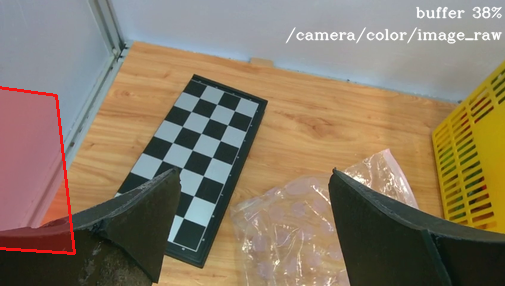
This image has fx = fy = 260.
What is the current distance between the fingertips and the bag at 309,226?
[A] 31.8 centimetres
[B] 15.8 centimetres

[A] 31.8 centimetres

